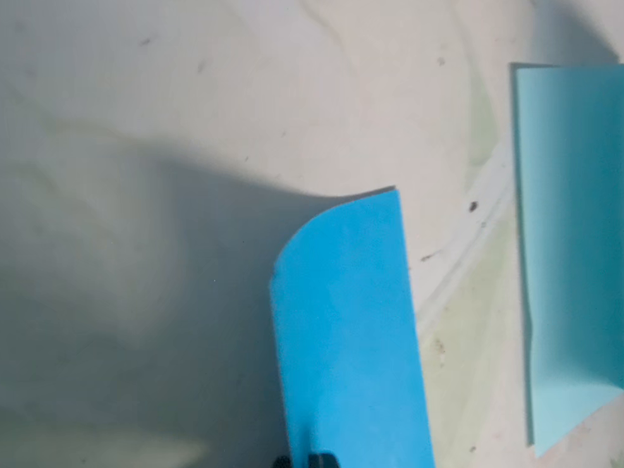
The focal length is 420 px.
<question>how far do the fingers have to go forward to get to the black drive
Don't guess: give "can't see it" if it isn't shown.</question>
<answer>can't see it</answer>
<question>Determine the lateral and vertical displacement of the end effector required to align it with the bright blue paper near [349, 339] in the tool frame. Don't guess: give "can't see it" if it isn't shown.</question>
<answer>Right 10 millimeters and up 20 millimeters</answer>
